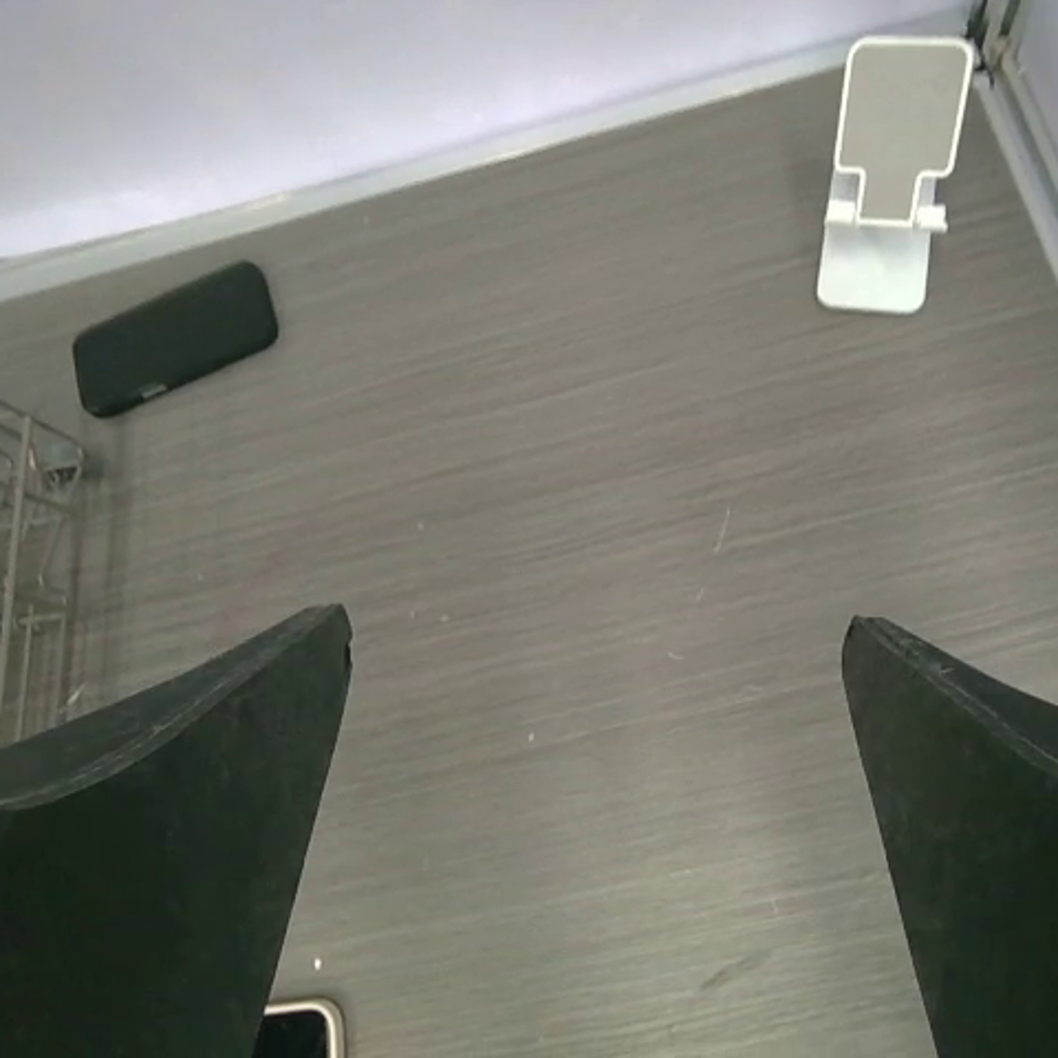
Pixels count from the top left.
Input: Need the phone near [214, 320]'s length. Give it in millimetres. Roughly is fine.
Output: 154 millimeters.
